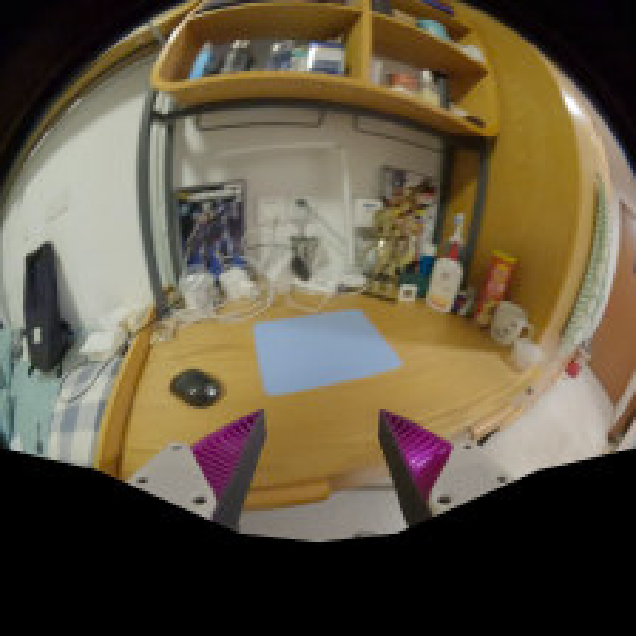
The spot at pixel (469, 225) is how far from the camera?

Depth: 647 mm.

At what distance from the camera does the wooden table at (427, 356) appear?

Depth: 491 mm.

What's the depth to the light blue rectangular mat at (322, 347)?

Somewhere near 501 mm.

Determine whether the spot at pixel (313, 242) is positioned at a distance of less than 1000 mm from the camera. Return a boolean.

True

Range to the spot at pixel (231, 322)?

The camera is 562 mm from the spot at pixel (231, 322).

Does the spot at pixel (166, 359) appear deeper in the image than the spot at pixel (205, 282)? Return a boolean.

False

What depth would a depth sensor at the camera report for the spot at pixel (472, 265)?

Approximately 673 mm.

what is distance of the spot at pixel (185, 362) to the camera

Estimated at 443 mm.

